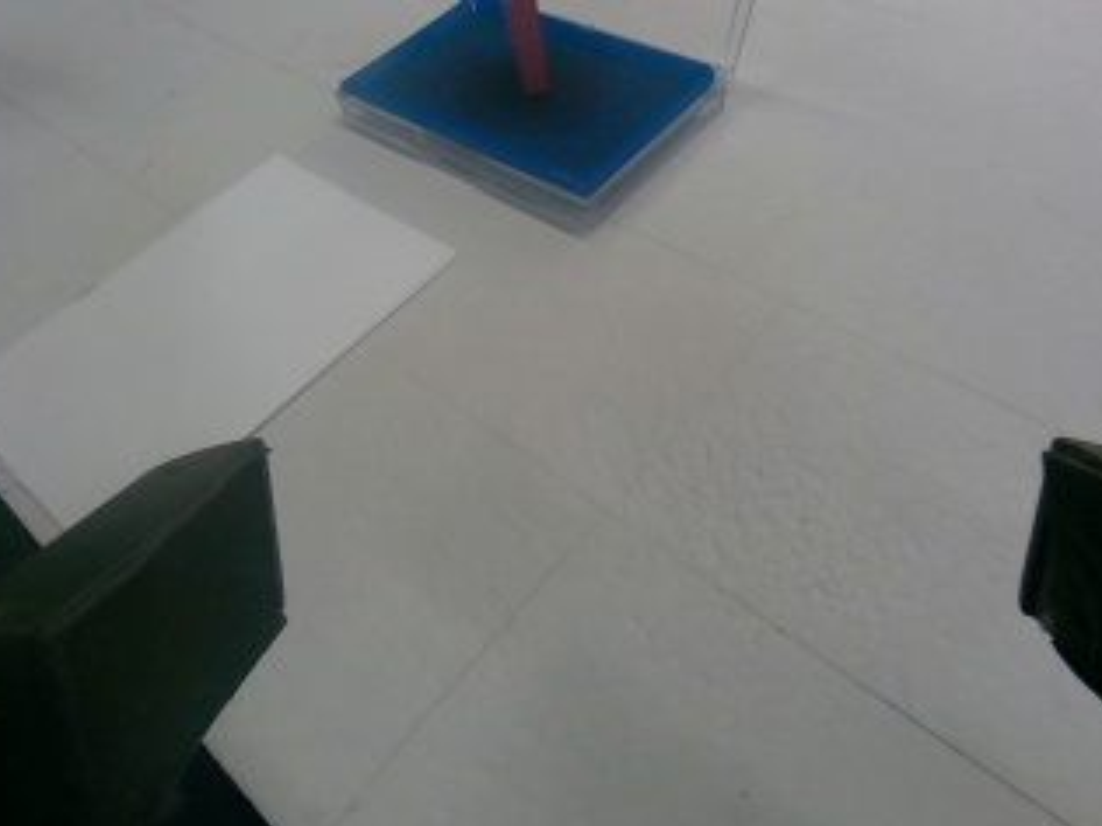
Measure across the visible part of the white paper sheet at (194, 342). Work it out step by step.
True size ≈ 14.7 cm
Opposite edges: (15, 472), (375, 212)
Apparent size = √((375 - 15)² + (472 - 212)²) = 444 px
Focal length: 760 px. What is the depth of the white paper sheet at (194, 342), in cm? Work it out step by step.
Depth = focal length · true size / apparent size = 760 · 14.7 / 444 = 25.2 cm
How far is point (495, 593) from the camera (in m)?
0.20
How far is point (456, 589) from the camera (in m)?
0.20
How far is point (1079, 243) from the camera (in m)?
0.24
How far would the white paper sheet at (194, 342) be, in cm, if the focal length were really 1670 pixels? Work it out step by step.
Depth = focal length · true size / apparent size = 1670 · 14.7 / 444 = 55.3 cm
